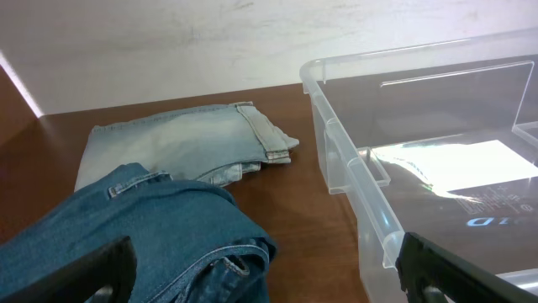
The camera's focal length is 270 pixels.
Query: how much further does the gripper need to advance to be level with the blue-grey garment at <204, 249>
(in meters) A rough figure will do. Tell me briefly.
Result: Something like 0.07 m.
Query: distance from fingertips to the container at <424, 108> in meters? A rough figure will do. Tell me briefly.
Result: About 0.34 m.
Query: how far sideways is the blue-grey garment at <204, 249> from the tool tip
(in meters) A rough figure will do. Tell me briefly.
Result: Around 0.05 m left.
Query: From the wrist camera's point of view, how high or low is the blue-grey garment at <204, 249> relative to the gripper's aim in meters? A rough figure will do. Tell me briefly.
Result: About 0.08 m down.
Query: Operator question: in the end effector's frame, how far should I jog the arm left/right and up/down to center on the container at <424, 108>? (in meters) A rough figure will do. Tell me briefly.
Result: Go 0.20 m right and 0.03 m down.
